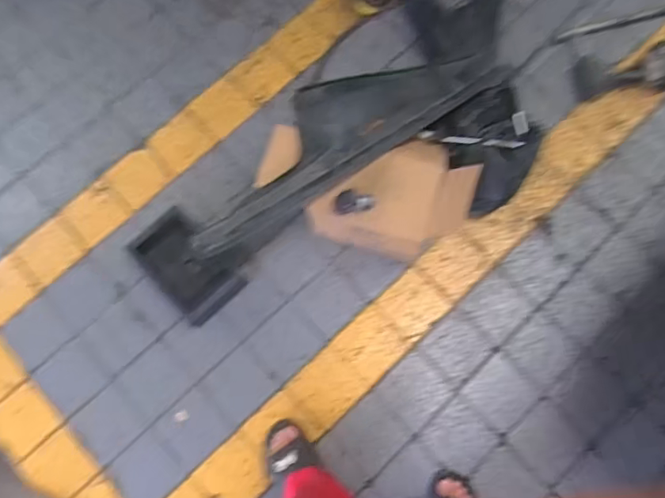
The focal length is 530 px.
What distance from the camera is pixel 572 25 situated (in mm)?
1587

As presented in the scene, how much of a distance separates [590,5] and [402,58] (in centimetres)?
60.5

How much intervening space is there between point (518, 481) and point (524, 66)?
1.180 m

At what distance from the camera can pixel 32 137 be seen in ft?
4.869

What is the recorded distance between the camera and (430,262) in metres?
1.404

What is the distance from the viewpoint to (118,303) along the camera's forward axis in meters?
1.353

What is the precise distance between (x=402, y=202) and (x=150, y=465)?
893mm

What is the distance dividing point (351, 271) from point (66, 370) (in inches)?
29.85

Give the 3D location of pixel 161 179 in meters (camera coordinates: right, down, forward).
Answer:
(-0.482, -0.198, 1.488)

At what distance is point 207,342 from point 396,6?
44.26 inches

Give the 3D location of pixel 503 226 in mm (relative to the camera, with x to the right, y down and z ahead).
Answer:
(465, -61, 1429)

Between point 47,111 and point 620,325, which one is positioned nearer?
point 620,325

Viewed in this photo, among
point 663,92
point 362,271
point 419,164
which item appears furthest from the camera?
point 663,92

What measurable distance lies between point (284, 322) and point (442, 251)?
45.9 centimetres

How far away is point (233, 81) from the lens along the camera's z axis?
1.526m

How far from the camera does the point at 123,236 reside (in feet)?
4.514

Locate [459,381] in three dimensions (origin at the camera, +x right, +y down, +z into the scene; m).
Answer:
(0.320, 0.334, 1.325)

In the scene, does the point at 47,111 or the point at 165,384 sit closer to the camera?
the point at 165,384

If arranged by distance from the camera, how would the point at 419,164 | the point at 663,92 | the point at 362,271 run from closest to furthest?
the point at 419,164, the point at 362,271, the point at 663,92

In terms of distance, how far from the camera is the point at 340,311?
54.16 inches

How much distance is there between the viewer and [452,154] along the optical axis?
1.400 metres

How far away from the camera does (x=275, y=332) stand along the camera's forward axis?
1.369 meters
